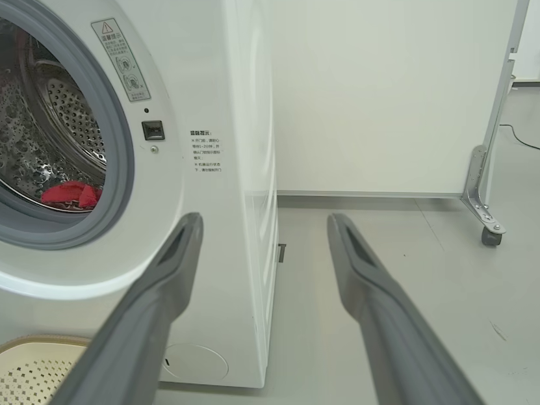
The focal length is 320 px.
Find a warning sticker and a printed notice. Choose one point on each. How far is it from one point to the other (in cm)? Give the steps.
Warning sticker: pixel (106, 28), depth ≈ 28.2 cm
Printed notice: pixel (205, 140), depth ≈ 30.5 cm
Gap across the image ≈ 12.8 cm
Depth gap = 30.5 − 28.2 = 2.3 cm
Total distance = √(gap across the image² + depth gap²) = √(12.8² + 2.3²) = 13.0 cm
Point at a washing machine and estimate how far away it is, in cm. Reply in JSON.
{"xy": [54, 119], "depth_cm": 69.9}
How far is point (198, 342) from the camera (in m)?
0.46
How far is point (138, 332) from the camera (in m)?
0.07
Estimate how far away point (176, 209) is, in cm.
36.2
